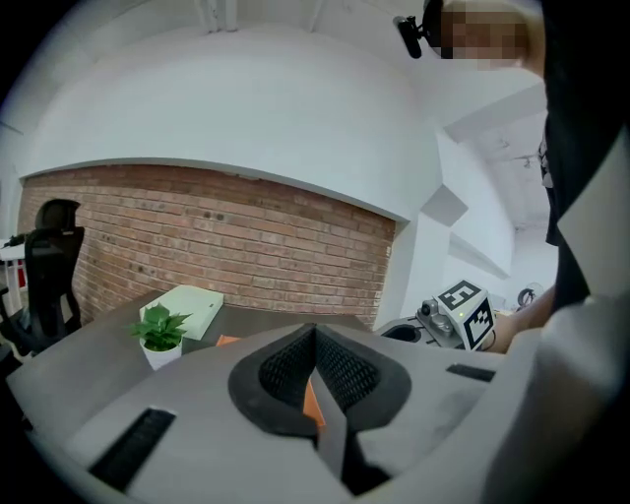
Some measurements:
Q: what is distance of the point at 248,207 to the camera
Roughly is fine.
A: I'd estimate 0.73 metres.
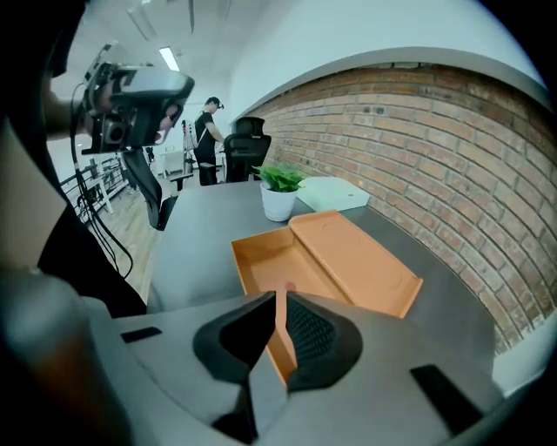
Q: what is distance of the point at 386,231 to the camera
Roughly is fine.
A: I'd estimate 0.43 metres.
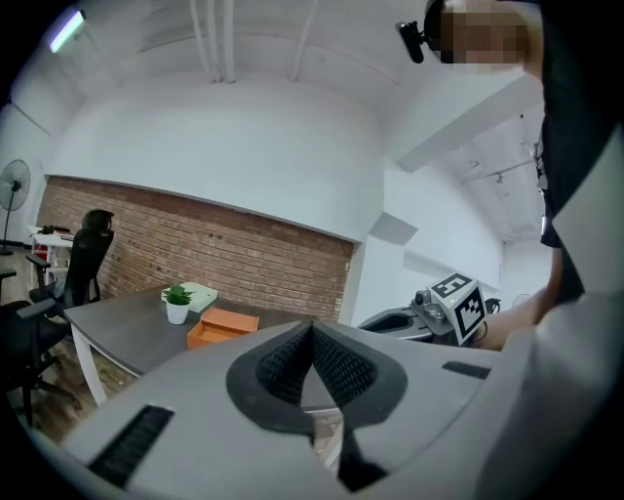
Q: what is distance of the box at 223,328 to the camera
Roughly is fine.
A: I'd estimate 0.54 metres.
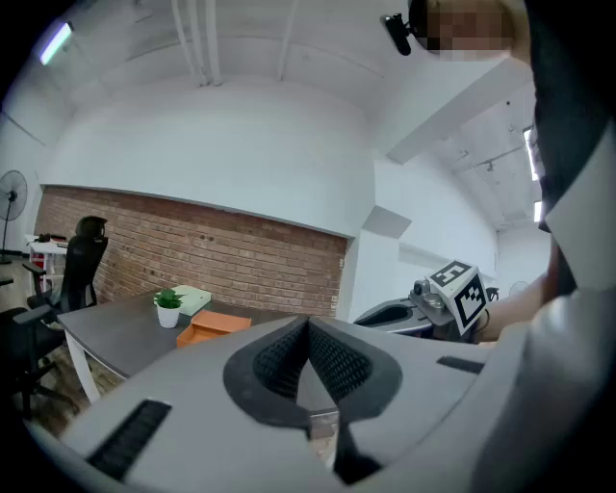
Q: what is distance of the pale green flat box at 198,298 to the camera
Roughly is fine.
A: I'd estimate 0.76 metres.
